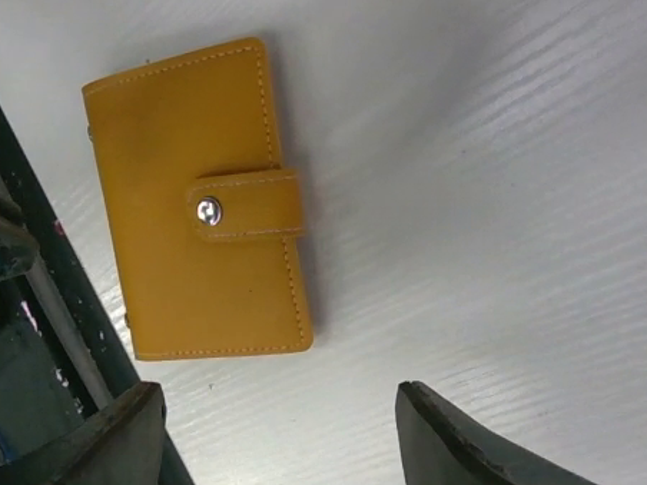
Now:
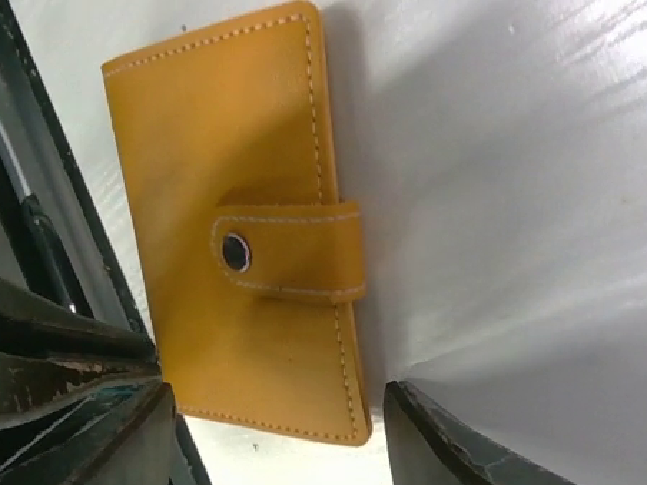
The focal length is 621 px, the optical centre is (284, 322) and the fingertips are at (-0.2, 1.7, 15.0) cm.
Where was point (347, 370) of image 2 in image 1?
[295, 290]
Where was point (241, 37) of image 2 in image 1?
[201, 63]
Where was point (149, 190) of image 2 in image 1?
[126, 175]
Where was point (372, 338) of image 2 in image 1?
[308, 270]
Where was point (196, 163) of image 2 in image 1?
[167, 152]
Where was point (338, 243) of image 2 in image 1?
[289, 194]
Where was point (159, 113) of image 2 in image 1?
[132, 118]
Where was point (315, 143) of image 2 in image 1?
[266, 131]
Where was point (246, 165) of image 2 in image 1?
[209, 150]
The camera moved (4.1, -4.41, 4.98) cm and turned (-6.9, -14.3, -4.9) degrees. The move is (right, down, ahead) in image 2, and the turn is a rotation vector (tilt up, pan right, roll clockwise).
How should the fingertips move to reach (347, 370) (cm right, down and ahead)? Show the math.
Same point in image 1: (295, 290)
Lens distortion: small
Corrected for the turn = (295, 290) rotated by (6.9, 14.3, 4.9) degrees = (462, 219)
Parallax in y = 219 − 370 = -151 px
Pixels from centre = 219 − 322 = -103 px
Depth = (focal length × move down − pixels from centre × move ahead) / parallax = (621 × (-4.41) − (-103) × 4.98) / (-151) = (-2738.61 − (-512.94)) / (-151) = -2225.67 / (-151) = 14.7 cm
Right of the camera = (x − centre x) × depth / focal length = (347 − 284) × 14.7 / 621 = 1.5 cm
Down from the camera = (y − centre y) × depth / focal length = (370 − 322) × 14.7 / 621 = 1.1 cm
From the fingertips = (right, down, depth) − fingertips = (1.5, 1.1, 14.7) − (-0.2, 1.7, 15.0) = (1.7, -0.6, -0.3) cm
Between the fingers? yes
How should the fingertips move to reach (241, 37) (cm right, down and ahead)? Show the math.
Same point in image 1: (201, 63)
Lens distortion: small
Corrected for the turn = (201, 63) rotated by (6.9, 14.3, 4.9) degrees = (384, -31)
Parallax in x = 384 − 241 = 143 px
Pixels from centre = 384 − 284 = 100 px
Depth = (focal length × move right − pixels from centre × move ahead) / parallax = (621 × 4.1 − 100 × 4.98) / 143 = (2546.1 − 498) / 143 = 2048.1 / 143 = 14.3 cm
Right of the camera = (x − centre x) × depth / focal length = (241 − 284) × 14.3 / 621 = -1.0 cm
Down from the camera = (y − centre y) × depth / focal length = (37 − 322) × 14.3 / 621 = -6.6 cm
From the fingertips = (right, down, depth) − fingertips = (-1.0, -6.6, 14.3) − (-0.2, 1.7, 15.0) = (-0.8, -8.3, -0.7) cm
Between the fingers? no
